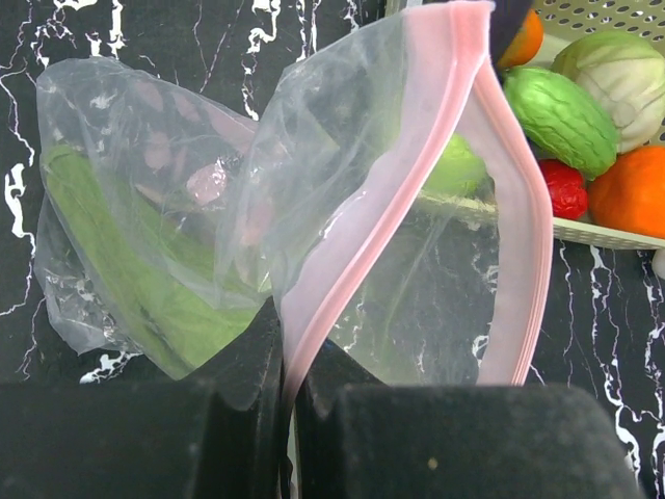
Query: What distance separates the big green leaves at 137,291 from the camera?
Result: 0.294 meters
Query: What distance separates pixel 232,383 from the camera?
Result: 0.078 meters
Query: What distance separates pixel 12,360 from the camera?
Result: 0.291 meters
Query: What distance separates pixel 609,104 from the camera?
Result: 0.356 meters
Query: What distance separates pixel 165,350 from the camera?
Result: 0.294 meters
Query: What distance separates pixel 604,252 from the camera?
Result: 0.452 meters
